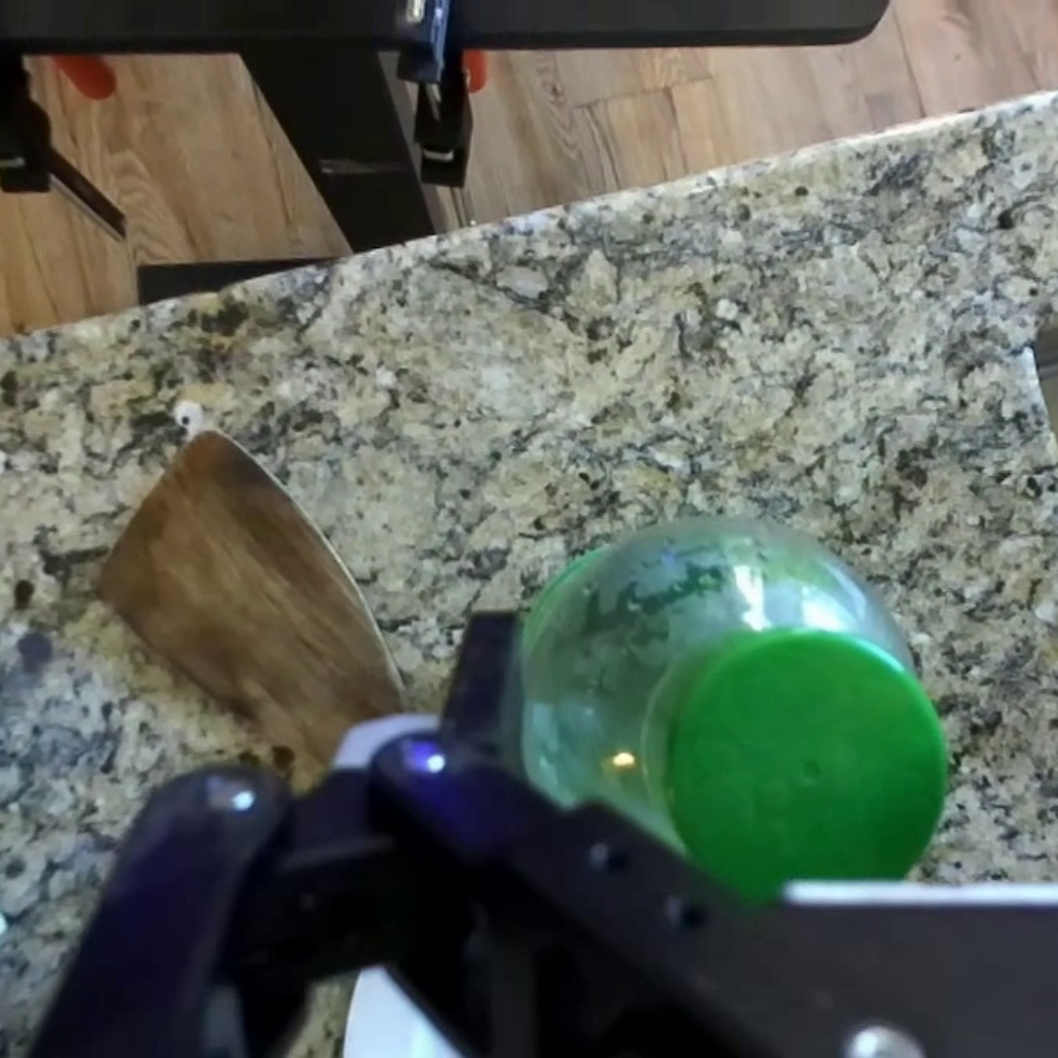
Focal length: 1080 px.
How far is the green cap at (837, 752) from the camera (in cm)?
15.5
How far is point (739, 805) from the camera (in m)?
0.154
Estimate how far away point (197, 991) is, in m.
0.082
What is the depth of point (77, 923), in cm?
38.8
